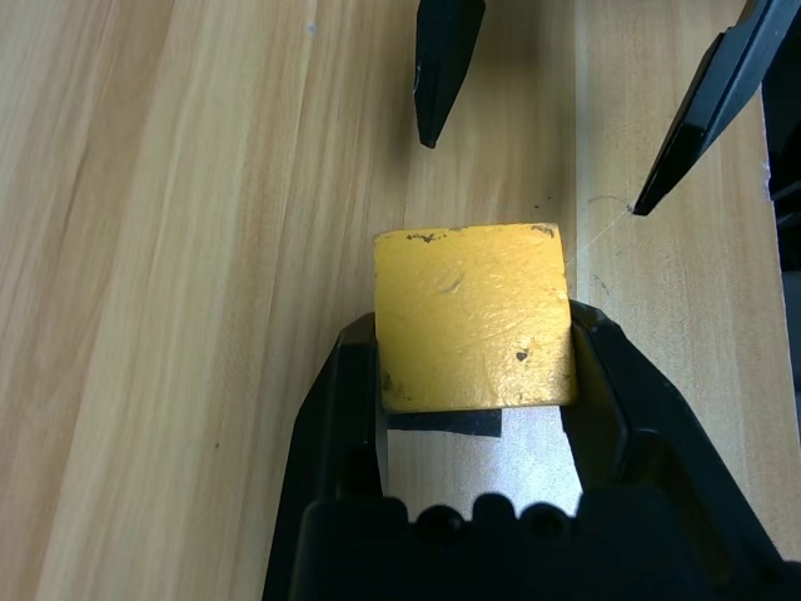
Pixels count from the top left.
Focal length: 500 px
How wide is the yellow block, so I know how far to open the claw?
About 43 mm.
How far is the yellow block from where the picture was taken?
About 111 mm.
